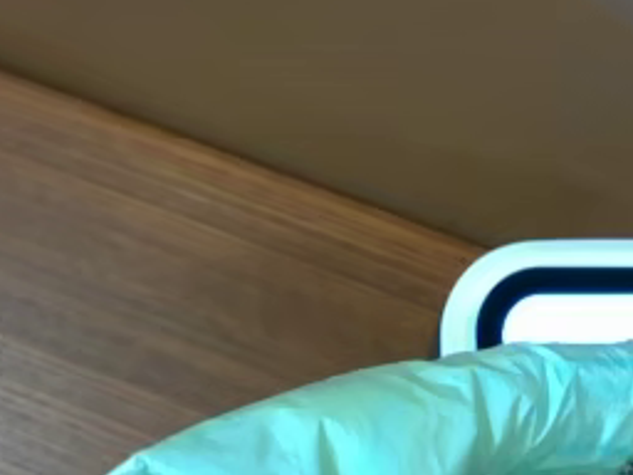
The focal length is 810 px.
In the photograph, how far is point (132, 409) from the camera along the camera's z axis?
0.866 ft

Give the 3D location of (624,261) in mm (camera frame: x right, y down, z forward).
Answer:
(77, 6, 194)

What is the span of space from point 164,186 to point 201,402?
0.290 feet

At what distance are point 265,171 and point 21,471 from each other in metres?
0.136

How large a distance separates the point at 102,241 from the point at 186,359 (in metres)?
0.057

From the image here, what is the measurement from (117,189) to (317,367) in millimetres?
104

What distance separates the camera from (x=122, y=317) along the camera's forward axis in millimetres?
282

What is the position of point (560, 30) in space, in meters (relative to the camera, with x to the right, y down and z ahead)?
(0.065, -0.055, 0.210)

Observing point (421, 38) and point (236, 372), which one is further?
point (236, 372)

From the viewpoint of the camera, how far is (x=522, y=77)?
22.9 cm

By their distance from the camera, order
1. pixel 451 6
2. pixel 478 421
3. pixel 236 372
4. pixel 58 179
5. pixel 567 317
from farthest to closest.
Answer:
pixel 58 179
pixel 236 372
pixel 451 6
pixel 567 317
pixel 478 421

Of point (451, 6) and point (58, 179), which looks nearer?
point (451, 6)

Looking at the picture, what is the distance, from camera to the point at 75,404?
26.4cm

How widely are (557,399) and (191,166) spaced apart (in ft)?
0.801

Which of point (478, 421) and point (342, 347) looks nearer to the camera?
point (478, 421)

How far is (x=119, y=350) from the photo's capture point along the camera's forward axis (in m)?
0.275

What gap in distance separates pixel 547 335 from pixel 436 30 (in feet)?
0.313

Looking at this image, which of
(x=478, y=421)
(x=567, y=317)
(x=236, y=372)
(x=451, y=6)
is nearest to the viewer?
(x=478, y=421)

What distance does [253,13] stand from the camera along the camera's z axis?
256 mm

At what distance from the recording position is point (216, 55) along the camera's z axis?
0.920 ft

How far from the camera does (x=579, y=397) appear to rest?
8.9 centimetres

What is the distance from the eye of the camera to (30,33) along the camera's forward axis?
1.042ft

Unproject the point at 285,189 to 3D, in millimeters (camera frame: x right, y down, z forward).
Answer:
(-11, -18, 312)
